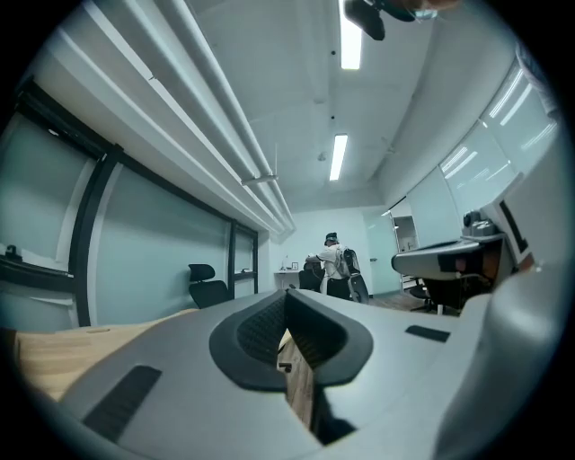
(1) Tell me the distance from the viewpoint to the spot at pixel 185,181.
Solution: 96 cm
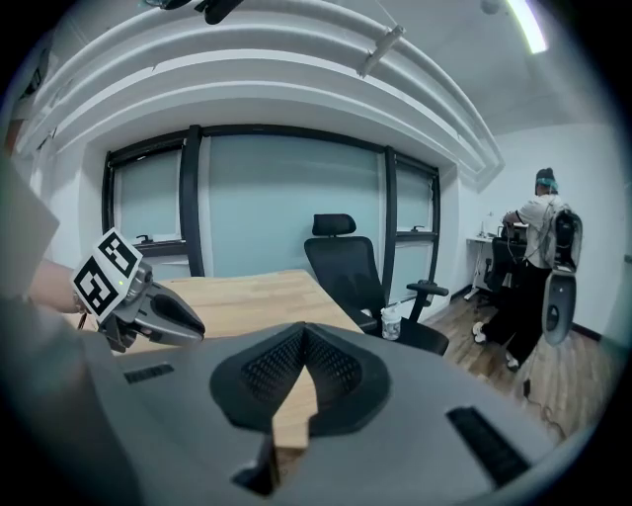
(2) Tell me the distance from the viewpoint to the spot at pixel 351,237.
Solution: 103 cm
